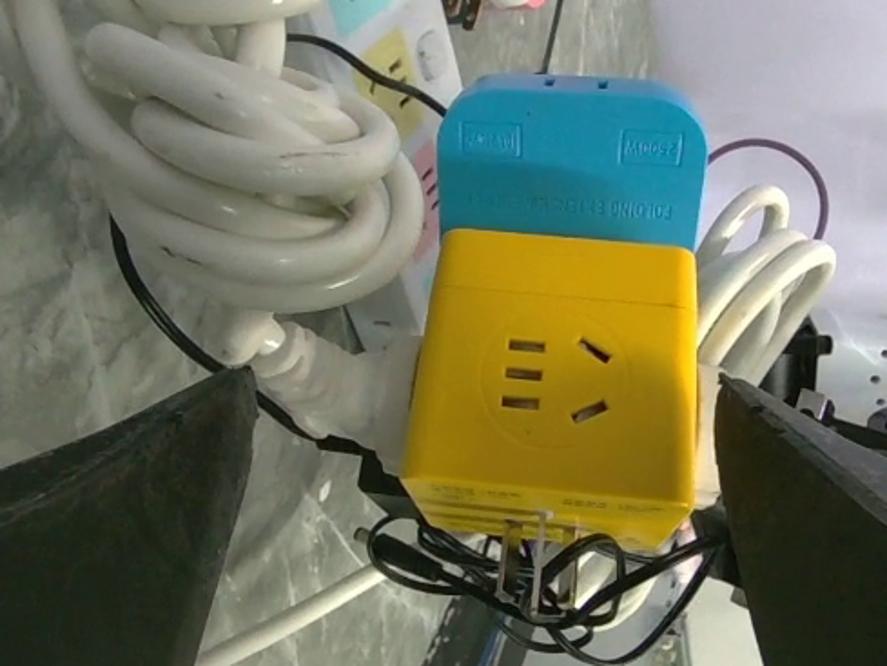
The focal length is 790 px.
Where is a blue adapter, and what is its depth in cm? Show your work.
Position in the image: (572, 153)
Endpoints: (437, 149), (705, 167)
Span in pixels = √((705 - 437)² + (167 - 149)²) = 269 px
True span ≈ 6.3 cm
Distance = focal length · true span / span in pixels = 790 · 6.3 / 269 = 18.5 cm
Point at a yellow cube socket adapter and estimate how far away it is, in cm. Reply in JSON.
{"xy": [552, 445], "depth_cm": 15.4}
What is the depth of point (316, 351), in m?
0.164
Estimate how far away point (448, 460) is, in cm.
15.4
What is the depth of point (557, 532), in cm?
17.3
